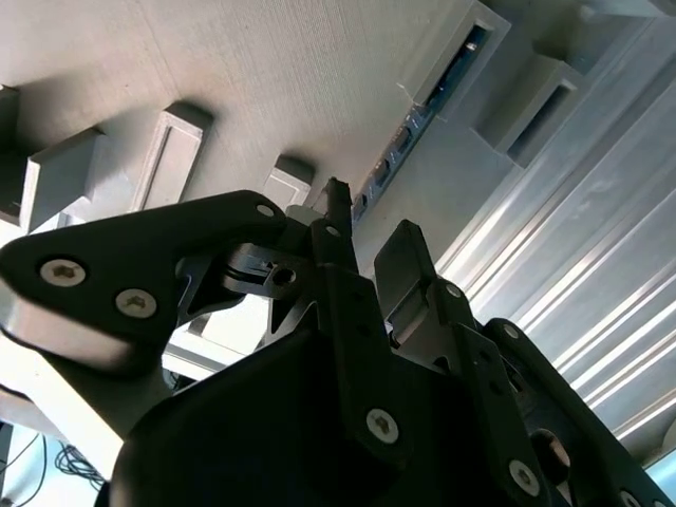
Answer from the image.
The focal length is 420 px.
**Let me know the depth of the point at (528, 314).
Options: 88.2 cm | 44.8 cm | 22.8 cm**
22.8 cm

**What depth does the camera see the point at (71, 67) at?
Options: 16.1 cm | 28.1 cm**
16.1 cm

**What is the distance between the camera and the point at (190, 409)?
Options: 6.1 cm | 3.6 cm**
6.1 cm

**The point at (310, 167) farther than the point at (66, 343) by?
Options: 7.0 cm | 11.4 cm | 4.3 cm**
11.4 cm

**From this vantage point, how far off is the point at (440, 251)?
Options: 12.0 cm | 34.4 cm | 7.1 cm | 20.3 cm**
20.3 cm

**distance from camera to the point at (417, 21)?
Options: 15.0 cm | 21.6 cm**
15.0 cm

**Can you estimate how far the point at (190, 409) is from the point at (528, 314)?
Options: 32.3 cm | 20.9 cm**
20.9 cm

